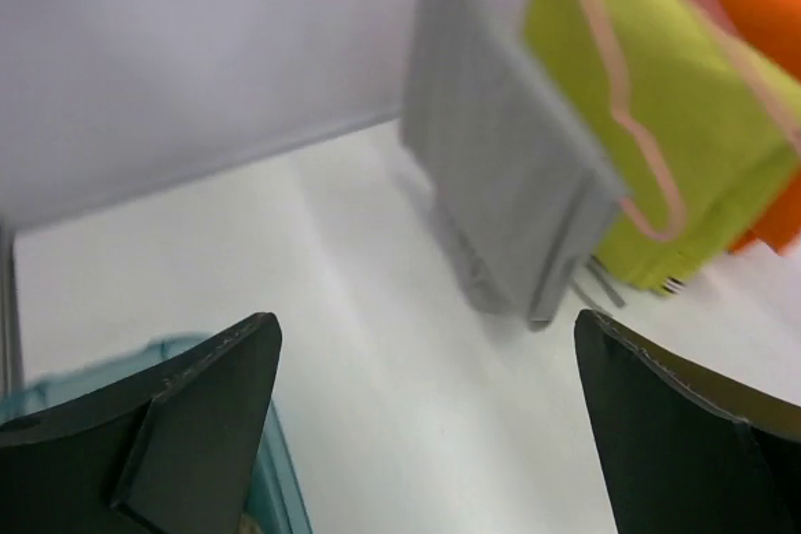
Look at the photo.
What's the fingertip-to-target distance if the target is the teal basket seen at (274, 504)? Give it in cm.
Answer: 32
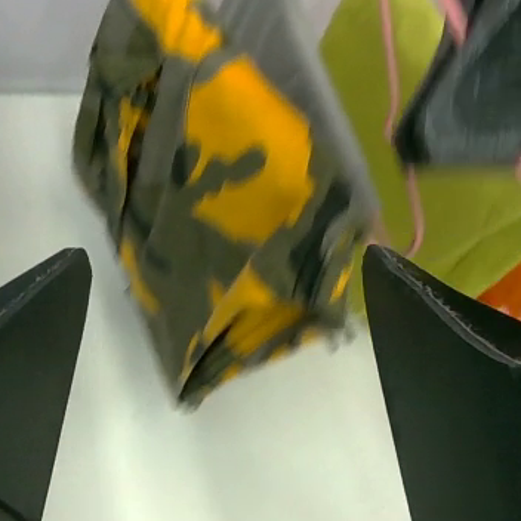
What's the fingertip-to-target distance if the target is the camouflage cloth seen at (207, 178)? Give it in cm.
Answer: 16
